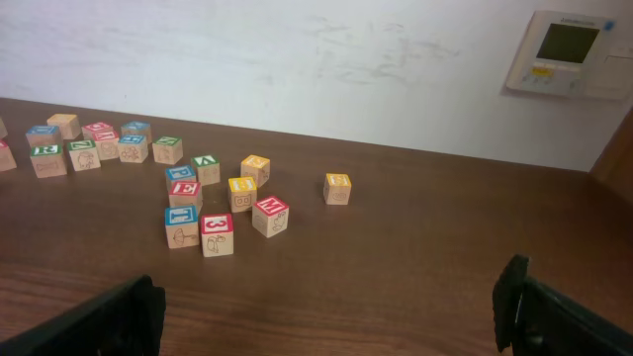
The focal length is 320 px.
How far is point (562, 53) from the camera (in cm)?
53.0
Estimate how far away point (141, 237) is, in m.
0.34
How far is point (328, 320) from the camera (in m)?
0.28
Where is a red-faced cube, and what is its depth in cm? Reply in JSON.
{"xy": [185, 193], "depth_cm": 36.4}
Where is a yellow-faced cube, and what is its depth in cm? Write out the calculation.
Pixel: (337, 188)
Edge pixels: (337, 174), (337, 204)
Apparent span = 204 - 174 = 30 px
Actual span ~ 4.0 cm
Distance = focal length * actual span / apparent span = 320 * 4.0 / 30 = 42.7 cm
